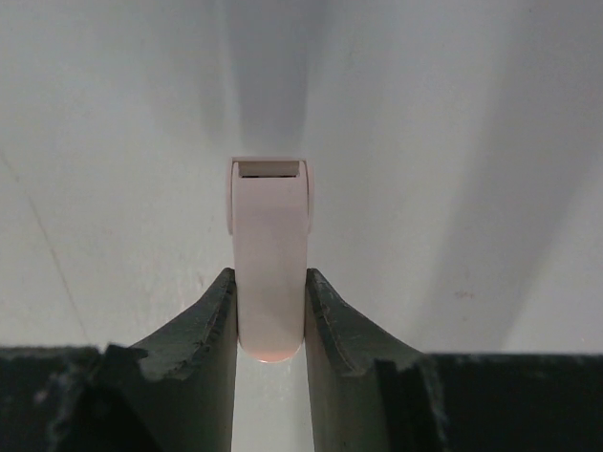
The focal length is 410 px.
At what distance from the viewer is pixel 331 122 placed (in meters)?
0.184

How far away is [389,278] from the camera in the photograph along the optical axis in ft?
0.779

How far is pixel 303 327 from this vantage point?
13.9cm

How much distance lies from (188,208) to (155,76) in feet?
0.199

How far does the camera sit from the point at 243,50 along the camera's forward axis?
6.34 inches

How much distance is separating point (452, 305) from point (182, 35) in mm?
212

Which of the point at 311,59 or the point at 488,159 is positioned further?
the point at 488,159

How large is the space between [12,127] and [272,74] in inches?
4.25

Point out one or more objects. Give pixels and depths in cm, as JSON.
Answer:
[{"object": "short white stub", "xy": [269, 217], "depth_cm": 12.4}]

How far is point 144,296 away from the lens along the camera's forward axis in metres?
0.213

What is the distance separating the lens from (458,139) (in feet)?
0.654

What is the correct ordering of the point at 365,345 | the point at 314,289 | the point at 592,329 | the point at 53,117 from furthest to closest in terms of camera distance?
1. the point at 592,329
2. the point at 53,117
3. the point at 314,289
4. the point at 365,345

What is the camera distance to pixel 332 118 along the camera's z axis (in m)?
0.183

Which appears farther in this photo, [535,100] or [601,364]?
[535,100]

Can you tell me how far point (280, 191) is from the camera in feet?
0.407

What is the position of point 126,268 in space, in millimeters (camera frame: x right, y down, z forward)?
(-88, 21, 202)

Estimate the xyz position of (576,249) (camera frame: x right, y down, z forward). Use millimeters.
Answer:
(162, 14, 253)

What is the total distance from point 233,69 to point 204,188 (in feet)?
0.180
